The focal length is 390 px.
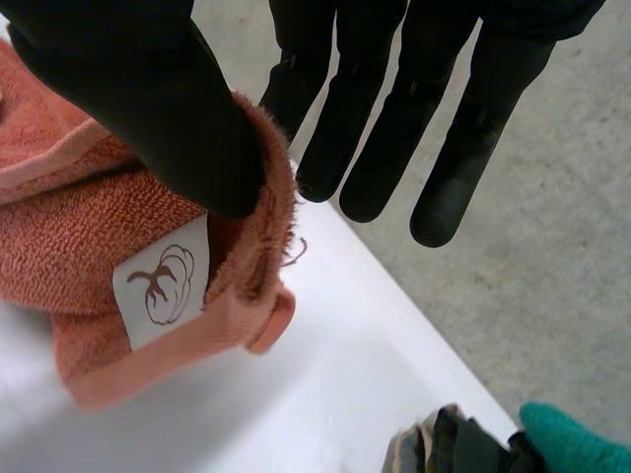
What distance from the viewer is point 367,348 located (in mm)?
435

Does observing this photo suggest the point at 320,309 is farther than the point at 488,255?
No

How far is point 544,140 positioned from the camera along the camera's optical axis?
539 millimetres

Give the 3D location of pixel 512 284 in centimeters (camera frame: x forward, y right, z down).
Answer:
(58.1, 30.1, 7.7)

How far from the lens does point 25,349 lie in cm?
19.5

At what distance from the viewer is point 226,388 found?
0.876 ft

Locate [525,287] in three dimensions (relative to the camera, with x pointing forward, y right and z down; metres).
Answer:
(0.574, 0.318, 0.080)

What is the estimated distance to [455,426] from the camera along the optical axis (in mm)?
330

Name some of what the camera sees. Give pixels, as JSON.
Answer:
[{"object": "label", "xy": [163, 281]}]

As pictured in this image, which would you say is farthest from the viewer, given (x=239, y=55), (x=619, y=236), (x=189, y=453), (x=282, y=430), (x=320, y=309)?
(x=239, y=55)

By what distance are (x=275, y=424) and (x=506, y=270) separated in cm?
45.0

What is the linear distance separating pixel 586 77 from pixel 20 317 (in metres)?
0.652

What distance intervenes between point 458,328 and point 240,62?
614 mm

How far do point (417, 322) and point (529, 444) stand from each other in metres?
0.266

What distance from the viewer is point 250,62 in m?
0.722

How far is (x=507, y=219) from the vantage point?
0.573 meters

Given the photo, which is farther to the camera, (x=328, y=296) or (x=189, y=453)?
(x=328, y=296)

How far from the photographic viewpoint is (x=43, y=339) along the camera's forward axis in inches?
8.08
